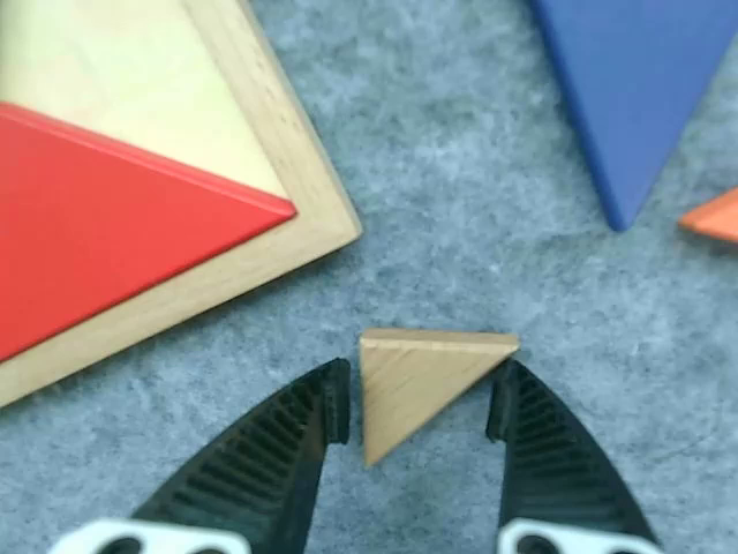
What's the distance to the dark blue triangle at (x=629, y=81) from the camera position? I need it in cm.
approx. 9.7 centimeters

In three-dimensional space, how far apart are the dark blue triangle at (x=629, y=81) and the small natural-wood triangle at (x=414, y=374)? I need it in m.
approx. 0.073 meters

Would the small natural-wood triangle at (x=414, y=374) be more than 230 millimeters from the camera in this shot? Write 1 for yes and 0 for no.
0

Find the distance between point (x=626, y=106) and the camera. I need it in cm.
approx. 9.8 centimeters

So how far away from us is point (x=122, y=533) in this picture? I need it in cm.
approx. 7.2 centimeters

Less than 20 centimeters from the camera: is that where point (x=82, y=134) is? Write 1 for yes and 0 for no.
1

